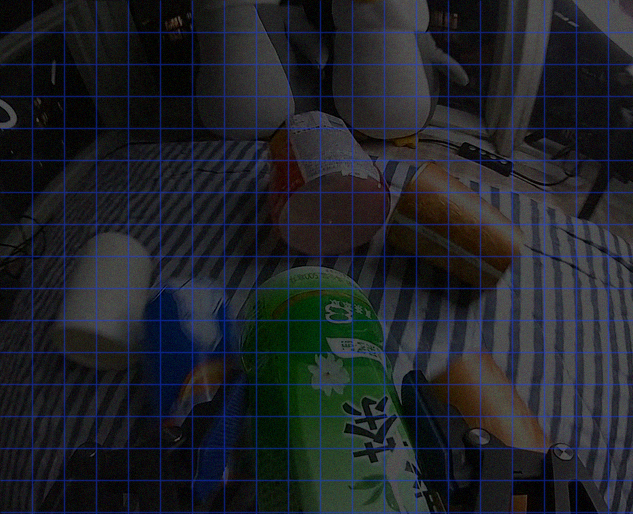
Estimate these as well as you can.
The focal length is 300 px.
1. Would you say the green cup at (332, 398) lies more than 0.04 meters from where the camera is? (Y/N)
Y.
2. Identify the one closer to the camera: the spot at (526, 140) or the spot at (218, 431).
The spot at (218, 431).
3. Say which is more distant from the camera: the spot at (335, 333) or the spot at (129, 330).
The spot at (129, 330).
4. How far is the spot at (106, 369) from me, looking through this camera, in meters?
0.197 meters.
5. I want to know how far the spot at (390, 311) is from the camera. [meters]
0.205 meters.
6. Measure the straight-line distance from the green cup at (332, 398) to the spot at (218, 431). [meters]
0.037 meters.
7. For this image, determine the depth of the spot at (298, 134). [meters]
0.215 meters.
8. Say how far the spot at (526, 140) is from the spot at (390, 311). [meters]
0.324 meters.
